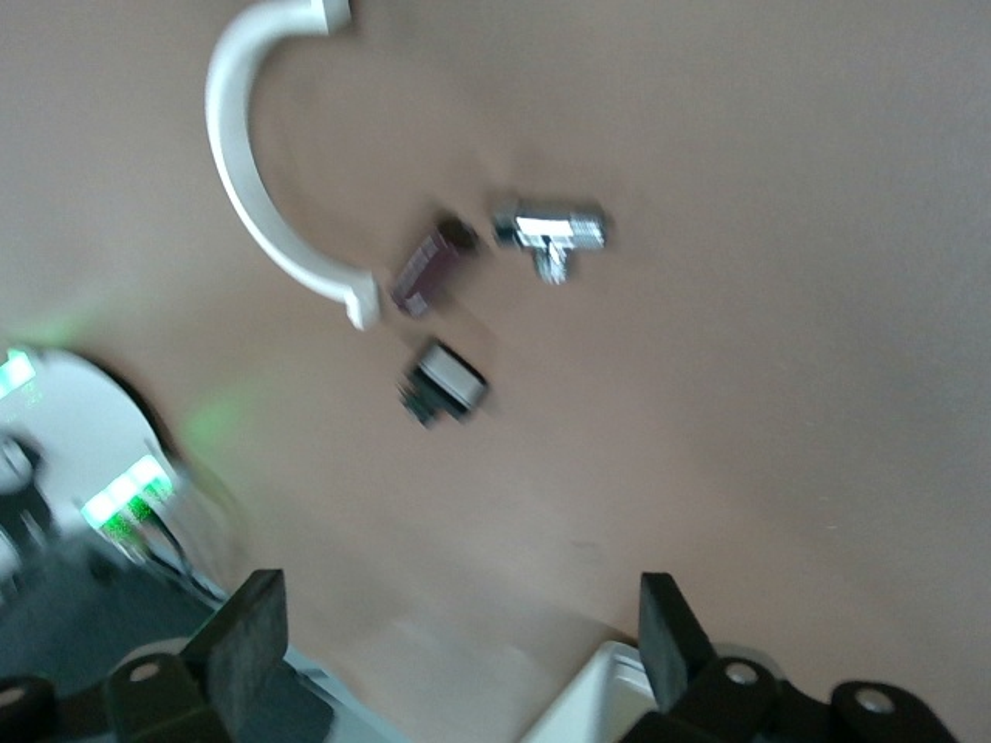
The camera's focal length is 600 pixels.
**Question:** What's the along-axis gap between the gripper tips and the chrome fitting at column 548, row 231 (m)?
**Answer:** It's 0.161 m.

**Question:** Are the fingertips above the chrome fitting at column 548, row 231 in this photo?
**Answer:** No.

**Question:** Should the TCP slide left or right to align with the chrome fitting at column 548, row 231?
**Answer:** Right, no doubt.

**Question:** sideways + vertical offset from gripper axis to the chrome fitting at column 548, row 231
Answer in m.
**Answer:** It's 0.035 m to the right and 0.125 m up.

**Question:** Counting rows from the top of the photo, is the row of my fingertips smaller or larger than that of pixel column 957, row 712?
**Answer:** The row number is smaller for the fingertips.

